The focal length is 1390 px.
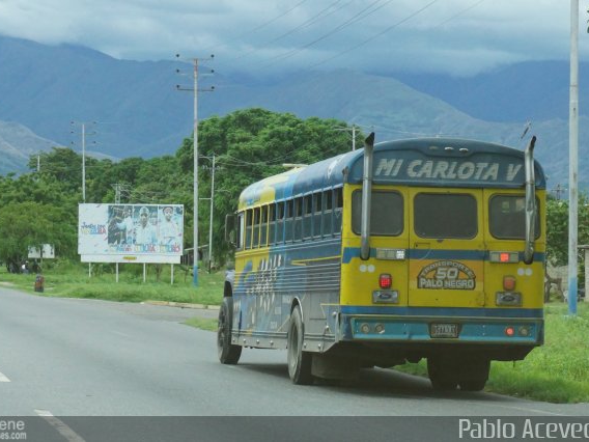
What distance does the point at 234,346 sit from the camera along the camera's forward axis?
23744 mm

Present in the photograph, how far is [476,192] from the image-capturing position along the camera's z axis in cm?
1808

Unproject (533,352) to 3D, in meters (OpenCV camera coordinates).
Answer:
(4.07, 2.23, 23.76)

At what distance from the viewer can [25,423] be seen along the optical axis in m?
13.6

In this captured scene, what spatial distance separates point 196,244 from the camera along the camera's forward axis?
7434 centimetres

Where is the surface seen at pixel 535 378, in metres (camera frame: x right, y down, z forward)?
(3.35, 2.18, 19.38)

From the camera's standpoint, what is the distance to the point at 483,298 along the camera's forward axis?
1772 centimetres

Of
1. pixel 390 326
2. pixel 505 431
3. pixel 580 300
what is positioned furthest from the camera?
pixel 580 300

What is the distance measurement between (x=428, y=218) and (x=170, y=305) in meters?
39.2

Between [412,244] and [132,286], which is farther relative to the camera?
[132,286]

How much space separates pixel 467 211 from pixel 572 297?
66.4 feet

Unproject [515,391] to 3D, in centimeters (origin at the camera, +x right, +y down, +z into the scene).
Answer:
(298, 230, 1882)

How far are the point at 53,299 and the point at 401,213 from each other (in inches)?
1683

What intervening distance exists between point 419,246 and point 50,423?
234 inches

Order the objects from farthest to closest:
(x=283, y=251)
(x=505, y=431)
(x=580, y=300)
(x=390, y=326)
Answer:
(x=580, y=300), (x=283, y=251), (x=390, y=326), (x=505, y=431)

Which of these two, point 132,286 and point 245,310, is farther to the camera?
point 132,286

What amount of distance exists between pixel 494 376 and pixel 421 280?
11.5 ft

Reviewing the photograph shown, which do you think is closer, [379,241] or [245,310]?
[379,241]

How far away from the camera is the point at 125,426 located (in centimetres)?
1345

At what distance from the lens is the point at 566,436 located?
13.2m

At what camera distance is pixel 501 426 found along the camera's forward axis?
543 inches

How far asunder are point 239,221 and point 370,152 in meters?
7.48

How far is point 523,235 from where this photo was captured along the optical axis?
18005mm
